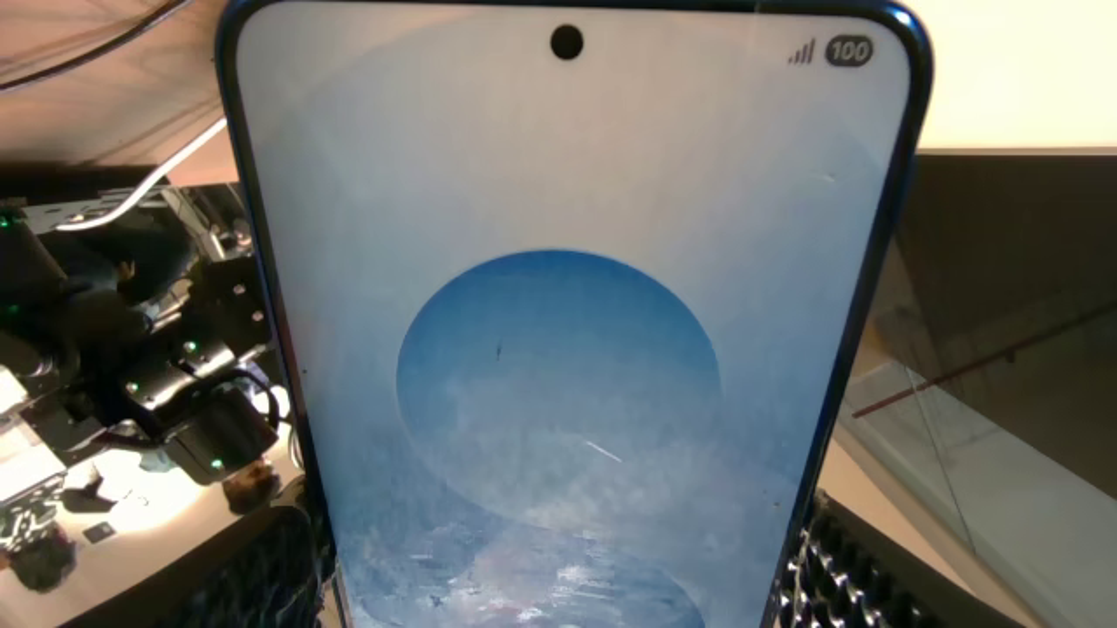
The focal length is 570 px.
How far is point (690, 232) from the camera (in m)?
0.071
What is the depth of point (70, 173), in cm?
49.3
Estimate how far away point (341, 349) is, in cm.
8.0
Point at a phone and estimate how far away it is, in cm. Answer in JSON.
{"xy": [571, 185], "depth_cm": 6.9}
